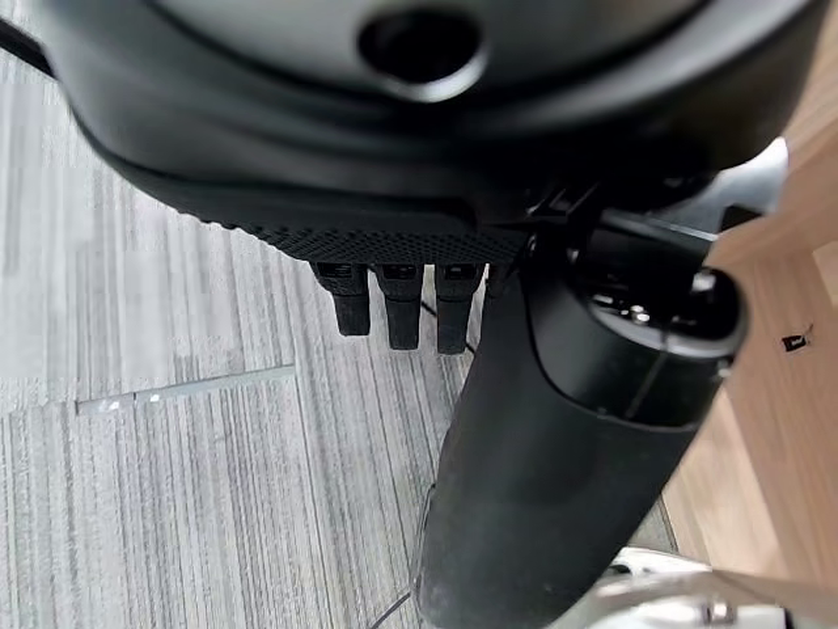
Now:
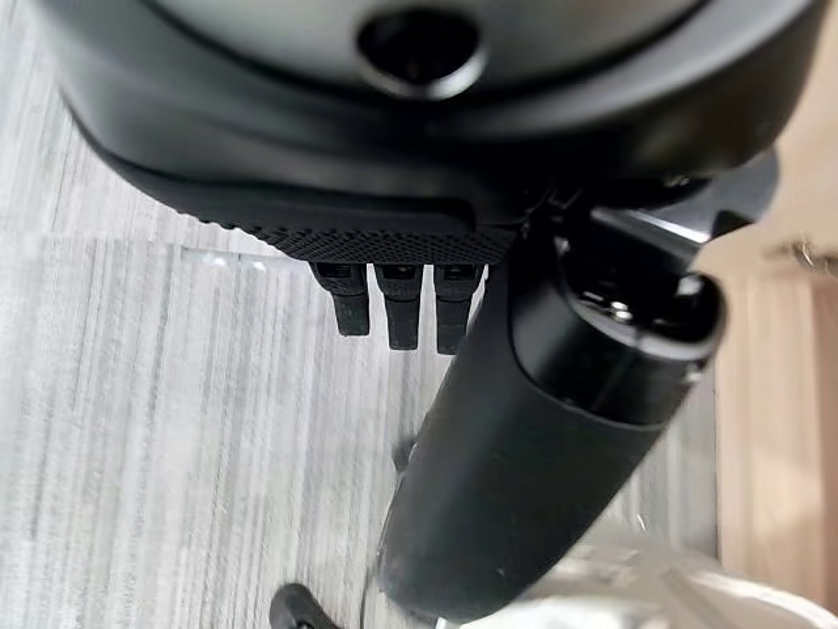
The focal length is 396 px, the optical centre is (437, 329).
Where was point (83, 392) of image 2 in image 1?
[9, 570]
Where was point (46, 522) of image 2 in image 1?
out of view
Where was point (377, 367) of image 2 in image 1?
[299, 462]
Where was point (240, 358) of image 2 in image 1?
[156, 494]
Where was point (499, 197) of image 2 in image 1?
on the gripper
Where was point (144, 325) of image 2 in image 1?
[54, 487]
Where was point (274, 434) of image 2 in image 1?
[208, 562]
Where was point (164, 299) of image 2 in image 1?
[68, 456]
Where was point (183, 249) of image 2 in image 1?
[79, 401]
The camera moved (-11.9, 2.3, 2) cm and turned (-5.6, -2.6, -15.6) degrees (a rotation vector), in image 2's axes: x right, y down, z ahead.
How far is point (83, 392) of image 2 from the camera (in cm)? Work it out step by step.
In image 1: (9, 570)
Lens distortion: too large to triangulate
Depth ≈ 51.7 cm
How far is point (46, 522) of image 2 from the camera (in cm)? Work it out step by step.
In image 1: out of view, so can't triangulate
Depth ≈ 50.0 cm
